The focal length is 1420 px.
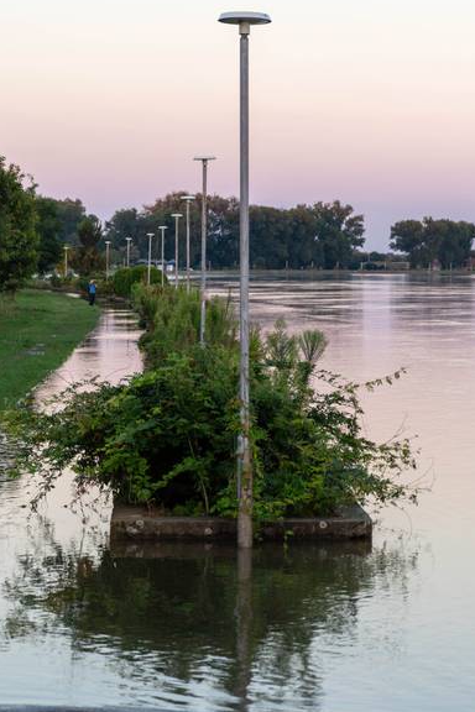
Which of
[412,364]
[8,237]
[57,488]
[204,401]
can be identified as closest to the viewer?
[204,401]

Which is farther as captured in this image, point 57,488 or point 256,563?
point 57,488

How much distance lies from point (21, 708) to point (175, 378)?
20.1 feet

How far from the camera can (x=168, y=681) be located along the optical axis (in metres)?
8.21

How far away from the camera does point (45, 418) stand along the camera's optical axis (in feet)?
45.7

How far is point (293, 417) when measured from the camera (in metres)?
13.2

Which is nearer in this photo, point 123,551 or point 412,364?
point 123,551

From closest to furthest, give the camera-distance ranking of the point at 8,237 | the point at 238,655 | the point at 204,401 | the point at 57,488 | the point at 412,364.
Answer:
the point at 238,655, the point at 204,401, the point at 57,488, the point at 412,364, the point at 8,237

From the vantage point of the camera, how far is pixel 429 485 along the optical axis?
1519 cm

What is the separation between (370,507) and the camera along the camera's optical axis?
14.4 m

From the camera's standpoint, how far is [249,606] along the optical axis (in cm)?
1014

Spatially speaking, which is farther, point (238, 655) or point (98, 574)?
point (98, 574)

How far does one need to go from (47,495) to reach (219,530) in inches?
121

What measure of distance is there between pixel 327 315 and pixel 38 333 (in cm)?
1797

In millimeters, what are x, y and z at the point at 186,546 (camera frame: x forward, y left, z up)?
(12327, 445, -1654)

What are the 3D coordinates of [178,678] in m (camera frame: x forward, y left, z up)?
(8.30, 0.34, -1.87)

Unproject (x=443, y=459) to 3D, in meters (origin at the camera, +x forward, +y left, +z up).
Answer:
(16.98, -2.46, -1.23)

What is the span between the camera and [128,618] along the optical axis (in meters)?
9.79

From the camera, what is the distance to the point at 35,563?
1161 centimetres

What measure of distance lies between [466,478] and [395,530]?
2.74 m

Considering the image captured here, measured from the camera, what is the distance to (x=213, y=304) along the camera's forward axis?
35.0 meters

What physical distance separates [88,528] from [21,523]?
25.5 inches

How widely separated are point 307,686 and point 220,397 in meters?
5.21
